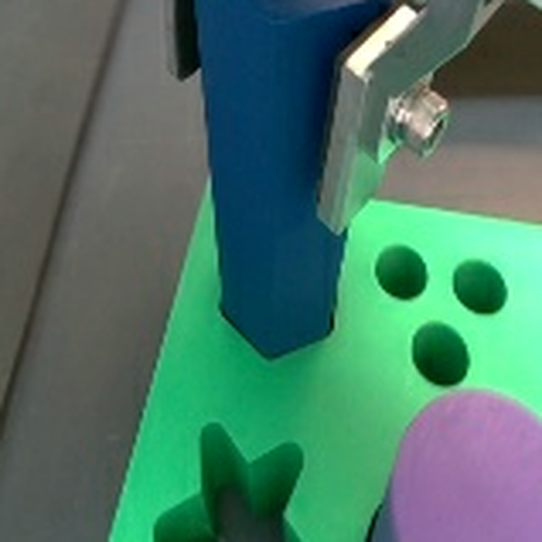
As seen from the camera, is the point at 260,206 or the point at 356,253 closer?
the point at 260,206

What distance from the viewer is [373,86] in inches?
4.34

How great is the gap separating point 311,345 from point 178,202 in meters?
0.136

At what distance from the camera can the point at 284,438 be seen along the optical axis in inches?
7.95

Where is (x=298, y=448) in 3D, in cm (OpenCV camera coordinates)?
(1.0, 4.9, 20.2)

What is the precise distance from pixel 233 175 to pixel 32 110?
21.4 centimetres

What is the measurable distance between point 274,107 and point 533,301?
0.148 meters

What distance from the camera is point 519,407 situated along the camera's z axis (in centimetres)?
15.2

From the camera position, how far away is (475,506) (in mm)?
140

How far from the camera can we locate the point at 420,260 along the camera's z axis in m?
0.238

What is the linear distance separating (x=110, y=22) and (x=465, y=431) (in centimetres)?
34.8

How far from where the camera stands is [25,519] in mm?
238

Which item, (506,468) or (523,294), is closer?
(506,468)

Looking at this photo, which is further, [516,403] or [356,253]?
[356,253]

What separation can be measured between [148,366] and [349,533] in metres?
0.127

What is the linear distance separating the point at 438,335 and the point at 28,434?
0.193 m

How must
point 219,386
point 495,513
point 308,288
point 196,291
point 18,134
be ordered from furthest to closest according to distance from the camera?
point 18,134 > point 196,291 > point 219,386 > point 308,288 > point 495,513

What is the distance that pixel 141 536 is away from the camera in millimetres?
187

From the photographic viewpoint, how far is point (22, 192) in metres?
0.296

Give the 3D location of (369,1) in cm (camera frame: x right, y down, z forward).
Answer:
(2.1, -4.4, 11.5)

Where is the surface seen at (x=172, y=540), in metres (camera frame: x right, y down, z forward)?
(-0.037, 0.075, 0.202)

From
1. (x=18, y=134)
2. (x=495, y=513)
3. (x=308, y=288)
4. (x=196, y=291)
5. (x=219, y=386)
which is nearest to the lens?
(x=495, y=513)

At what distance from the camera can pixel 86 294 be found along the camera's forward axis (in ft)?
0.958
